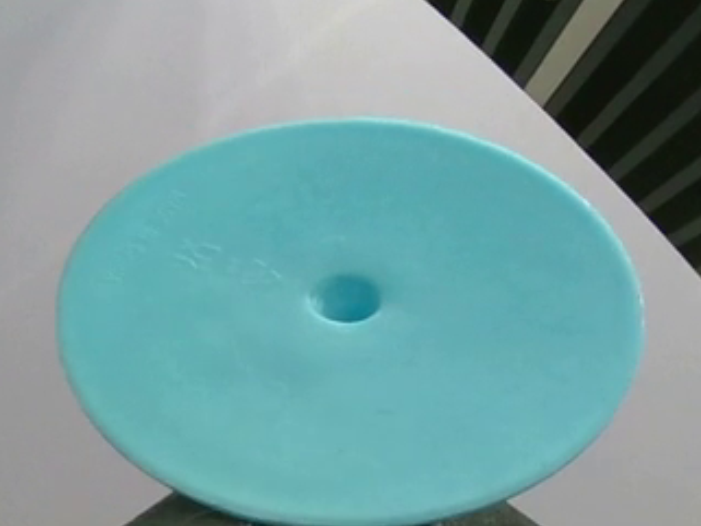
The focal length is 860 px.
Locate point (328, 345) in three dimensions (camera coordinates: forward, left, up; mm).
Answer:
(103, 3, -10)

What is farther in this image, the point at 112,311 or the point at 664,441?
the point at 664,441

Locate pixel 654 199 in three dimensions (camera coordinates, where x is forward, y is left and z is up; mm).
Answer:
(2894, -1024, 212)

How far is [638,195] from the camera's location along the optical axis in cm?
297.5

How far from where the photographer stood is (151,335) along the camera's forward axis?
105 millimetres

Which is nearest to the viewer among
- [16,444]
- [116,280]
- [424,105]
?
[116,280]

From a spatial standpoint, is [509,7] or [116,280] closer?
[116,280]

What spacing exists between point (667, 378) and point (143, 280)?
69.3 cm

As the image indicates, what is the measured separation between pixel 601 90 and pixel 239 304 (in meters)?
2.800

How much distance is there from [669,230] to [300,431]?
3.084 meters

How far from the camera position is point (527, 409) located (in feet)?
0.309

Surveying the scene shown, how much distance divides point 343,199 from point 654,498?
66.3 centimetres

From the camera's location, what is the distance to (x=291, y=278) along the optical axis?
112mm

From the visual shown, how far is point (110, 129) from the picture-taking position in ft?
2.534

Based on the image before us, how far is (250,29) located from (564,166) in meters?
0.315

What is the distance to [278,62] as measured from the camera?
795 millimetres

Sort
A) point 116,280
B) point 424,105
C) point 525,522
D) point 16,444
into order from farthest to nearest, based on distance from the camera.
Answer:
point 424,105 → point 16,444 → point 116,280 → point 525,522

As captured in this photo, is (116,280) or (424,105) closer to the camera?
(116,280)

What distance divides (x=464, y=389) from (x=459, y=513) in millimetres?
14

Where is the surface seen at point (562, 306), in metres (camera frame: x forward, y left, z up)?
(0.105, -0.026, -0.005)

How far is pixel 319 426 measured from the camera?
3.72 inches

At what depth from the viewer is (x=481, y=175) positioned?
0.410 feet

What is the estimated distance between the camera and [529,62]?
2.890 m
